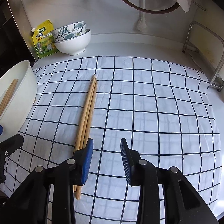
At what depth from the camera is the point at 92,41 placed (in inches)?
14.31

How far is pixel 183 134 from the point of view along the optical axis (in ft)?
0.524

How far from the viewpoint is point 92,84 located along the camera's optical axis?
0.732 ft

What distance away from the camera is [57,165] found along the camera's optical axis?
148mm

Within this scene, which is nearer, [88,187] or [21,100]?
[88,187]

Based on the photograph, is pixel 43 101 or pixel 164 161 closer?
pixel 164 161

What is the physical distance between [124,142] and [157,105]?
125 mm

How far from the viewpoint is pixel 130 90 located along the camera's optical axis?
217 mm

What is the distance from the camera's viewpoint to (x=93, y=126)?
183 millimetres

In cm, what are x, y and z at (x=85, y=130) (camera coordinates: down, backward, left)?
(3.2, -17.5, 4.5)

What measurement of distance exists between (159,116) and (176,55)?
0.293 meters

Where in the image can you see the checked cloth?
[149,103]

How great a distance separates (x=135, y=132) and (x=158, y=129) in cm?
4.3

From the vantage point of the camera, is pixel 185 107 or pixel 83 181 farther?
pixel 185 107

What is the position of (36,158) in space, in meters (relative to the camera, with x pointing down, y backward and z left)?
(0.088, -0.152, 0.146)

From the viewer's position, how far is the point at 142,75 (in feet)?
0.779

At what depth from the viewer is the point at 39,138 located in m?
0.173

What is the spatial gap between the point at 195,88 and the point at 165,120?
0.500ft
